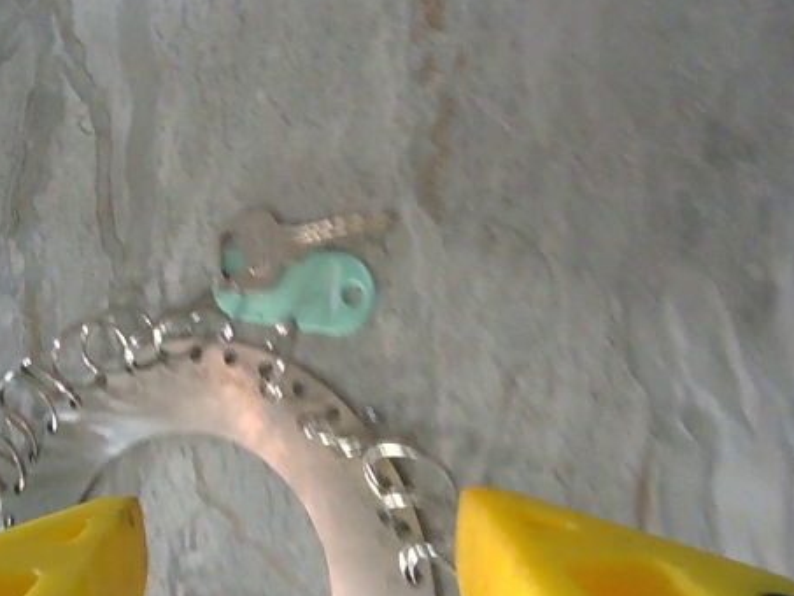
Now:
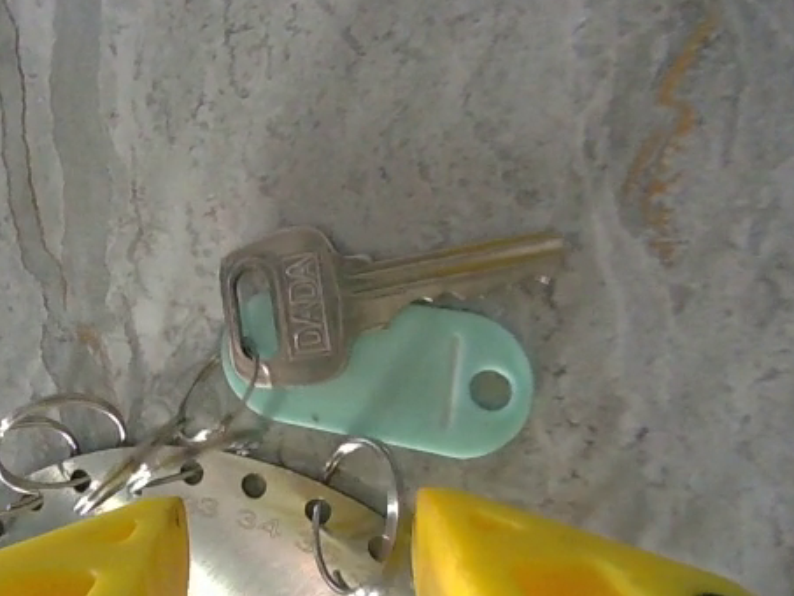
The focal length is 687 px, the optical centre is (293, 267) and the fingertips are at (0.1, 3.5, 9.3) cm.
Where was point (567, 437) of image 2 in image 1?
[392, 319]
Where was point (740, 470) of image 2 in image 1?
[478, 330]
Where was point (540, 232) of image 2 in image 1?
[377, 210]
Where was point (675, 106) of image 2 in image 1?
[439, 144]
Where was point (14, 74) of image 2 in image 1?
[107, 143]
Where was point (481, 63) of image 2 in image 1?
[348, 128]
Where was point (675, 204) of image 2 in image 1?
[441, 192]
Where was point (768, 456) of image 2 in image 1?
[492, 321]
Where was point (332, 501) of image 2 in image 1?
[273, 363]
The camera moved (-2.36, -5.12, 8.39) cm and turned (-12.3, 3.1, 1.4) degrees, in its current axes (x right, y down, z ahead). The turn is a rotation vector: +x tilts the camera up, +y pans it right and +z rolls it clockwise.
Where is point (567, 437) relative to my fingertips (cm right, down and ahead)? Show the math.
Same point in image 1: (392, 319)
Lens distortion: small
Corrected for the turn = (392, 319) rotated by (12.3, -3.1, -1.4) degrees = (354, 169)
Shift in y = 169 - 437 = -268 px
Pixels from centre = 169 - 267 = -98 px
Depth = (focal length · move down - pixels from centre · move ahead) / shift = (687 · (-5.12) - (-98) · 8.39) / (-268) = (-3517.44 - (-822.22)) / (-268) = -2695.22 / (-268) = 10.1 cm
Right of the camera = (x - centre x) · depth / focal length = (567 - 293) · 10.1 / 687 = 4.0 cm
Down from the camera = (y - centre y) · depth / focal length = (437 - 267) · 10.1 / 687 = 2.5 cm
Offset = (right, down, depth) - fingertips = (4.0, 2.5, 10.1) - (0.1, 3.5, 9.3) = (3.9, -1.0, 0.8) cm
Between the fingers? maybe
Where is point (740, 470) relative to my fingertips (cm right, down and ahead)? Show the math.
Same point in image 1: (478, 330)
Lens distortion: small
Corrected for the turn = (478, 330) rotated by (12.3, -3.1, -1.4) degrees = (439, 178)
Shift in x = 439 - 740 = -301 px
Pixels from centre = 439 - 293 = 146 px
Depth = (focal length · move right - pixels from centre · move ahead) / shift = (687 · (-2.36) - 146 · 8.39) / (-301) = (-1621.32 - 1224.94) / (-301) = -2846.26 / (-301) = 9.5 cm
Right of the camera = (x - centre x) · depth / focal length = (740 - 293) · 9.5 / 687 = 6.2 cm
Down from the camera = (y - centre y) · depth / focal length = (470 - 267) · 9.5 / 687 = 2.8 cm
Offset = (right, down, depth) - fingertips = (6.2, 2.8, 9.5) - (0.1, 3.5, 9.3) = (6.1, -0.7, 0.2) cm
Between the fingers? no
